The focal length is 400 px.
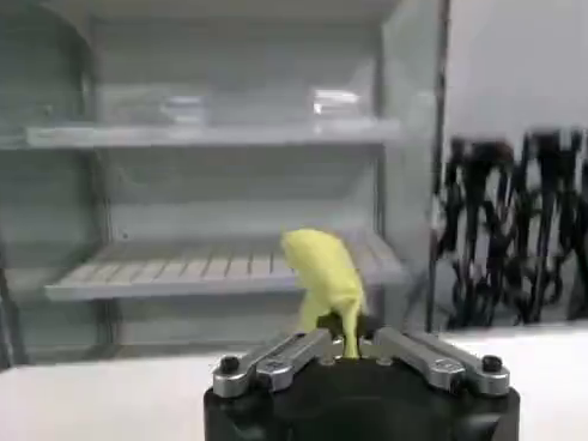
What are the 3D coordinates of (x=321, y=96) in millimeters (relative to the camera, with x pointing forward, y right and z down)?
(1330, 94, -416)

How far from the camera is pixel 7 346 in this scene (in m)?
0.898

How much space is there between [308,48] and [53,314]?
3.514ft

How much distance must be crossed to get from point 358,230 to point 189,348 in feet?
2.357

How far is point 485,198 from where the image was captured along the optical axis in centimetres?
109.2

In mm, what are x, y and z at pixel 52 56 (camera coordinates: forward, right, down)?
(1115, -649, -440)

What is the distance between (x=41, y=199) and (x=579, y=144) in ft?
5.106

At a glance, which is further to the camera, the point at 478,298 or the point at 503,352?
the point at 478,298

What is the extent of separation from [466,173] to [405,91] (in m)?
0.317

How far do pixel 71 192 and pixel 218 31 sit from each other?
2.166 feet

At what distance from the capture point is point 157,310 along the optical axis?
136.8 centimetres

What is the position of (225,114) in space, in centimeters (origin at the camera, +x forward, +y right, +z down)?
(131.9, -22.1, -34.7)

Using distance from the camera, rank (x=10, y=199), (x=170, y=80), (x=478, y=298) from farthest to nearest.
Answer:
(x=170, y=80), (x=478, y=298), (x=10, y=199)

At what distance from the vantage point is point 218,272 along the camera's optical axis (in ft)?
3.399

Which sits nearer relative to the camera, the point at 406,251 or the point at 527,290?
the point at 406,251

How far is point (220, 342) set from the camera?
1412 mm

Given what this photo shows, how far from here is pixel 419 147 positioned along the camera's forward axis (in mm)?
941

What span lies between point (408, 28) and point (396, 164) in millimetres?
357

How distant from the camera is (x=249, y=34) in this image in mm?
1277

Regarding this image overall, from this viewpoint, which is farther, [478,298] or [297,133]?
[478,298]

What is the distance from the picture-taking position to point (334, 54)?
1306 millimetres

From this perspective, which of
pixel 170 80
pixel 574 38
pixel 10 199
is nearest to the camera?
pixel 10 199

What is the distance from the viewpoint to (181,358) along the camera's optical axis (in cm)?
54.9
